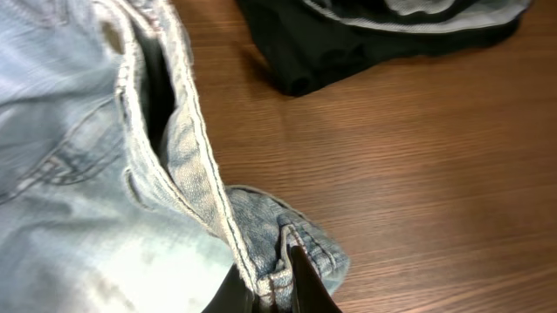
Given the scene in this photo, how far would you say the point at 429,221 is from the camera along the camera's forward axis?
0.884 feet

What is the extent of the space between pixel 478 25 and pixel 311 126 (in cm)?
18.9

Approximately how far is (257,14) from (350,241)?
8.54 inches

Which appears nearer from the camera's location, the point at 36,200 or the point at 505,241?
the point at 36,200

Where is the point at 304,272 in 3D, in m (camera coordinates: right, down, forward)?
(0.007, 0.029, 0.072)

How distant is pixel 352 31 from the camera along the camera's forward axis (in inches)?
9.40

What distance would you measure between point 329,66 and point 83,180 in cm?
22.3

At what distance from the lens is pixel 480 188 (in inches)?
11.30

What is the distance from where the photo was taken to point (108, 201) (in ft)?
0.746

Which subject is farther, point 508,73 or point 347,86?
point 508,73

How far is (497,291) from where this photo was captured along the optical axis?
26.8cm

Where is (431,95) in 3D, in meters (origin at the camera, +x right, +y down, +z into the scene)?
(0.162, -0.065, 0.299)

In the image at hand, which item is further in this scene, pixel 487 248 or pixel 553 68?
pixel 553 68

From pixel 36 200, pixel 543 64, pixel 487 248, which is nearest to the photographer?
pixel 36 200

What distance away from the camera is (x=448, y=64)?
31.1 centimetres

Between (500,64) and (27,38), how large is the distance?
47.0 centimetres

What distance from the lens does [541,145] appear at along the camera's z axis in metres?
0.312

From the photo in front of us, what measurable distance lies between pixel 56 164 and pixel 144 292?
4.98 inches

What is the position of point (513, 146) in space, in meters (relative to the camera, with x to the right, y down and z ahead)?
(0.254, -0.011, 0.305)

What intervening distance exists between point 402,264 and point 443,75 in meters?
0.204

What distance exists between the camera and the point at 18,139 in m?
0.226

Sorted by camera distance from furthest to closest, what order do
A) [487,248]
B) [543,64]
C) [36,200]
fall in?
[543,64] > [487,248] > [36,200]

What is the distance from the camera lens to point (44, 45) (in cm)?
22.6
